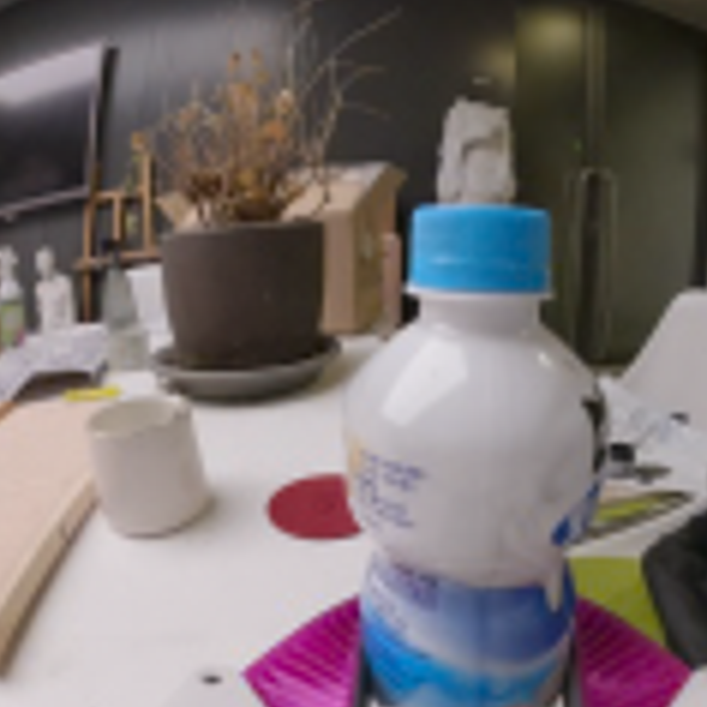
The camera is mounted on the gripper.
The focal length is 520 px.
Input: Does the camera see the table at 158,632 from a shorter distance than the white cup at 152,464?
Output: Yep.
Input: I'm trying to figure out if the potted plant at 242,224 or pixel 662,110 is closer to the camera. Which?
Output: The potted plant at 242,224.
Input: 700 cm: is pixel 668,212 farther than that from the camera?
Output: Nope.
